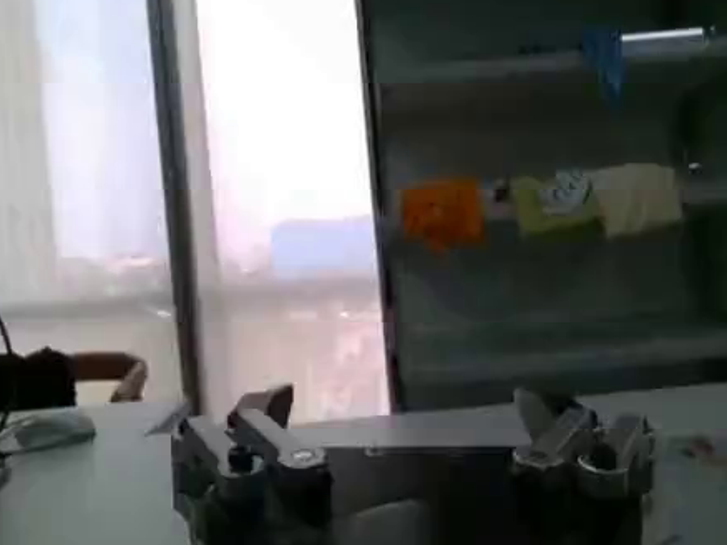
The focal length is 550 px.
### How far back from the lens is the cloth at (638,193)?
Estimated at 1.25 m.

### Could you tell me the width of the cloth at (638,193)?
Approximately 0.19 m.

